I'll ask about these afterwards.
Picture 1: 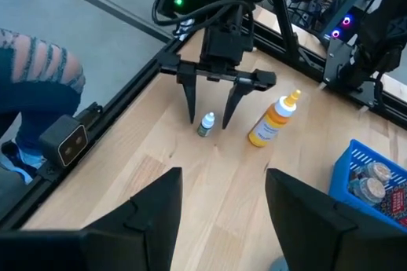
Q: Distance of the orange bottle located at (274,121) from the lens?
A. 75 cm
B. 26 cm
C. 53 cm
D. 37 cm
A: D
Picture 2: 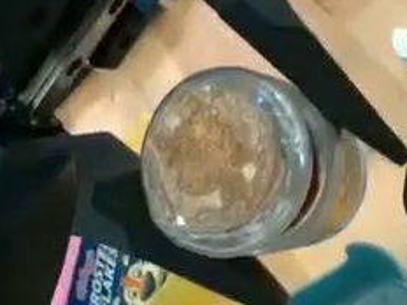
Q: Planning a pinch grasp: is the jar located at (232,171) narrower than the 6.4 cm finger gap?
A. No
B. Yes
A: B
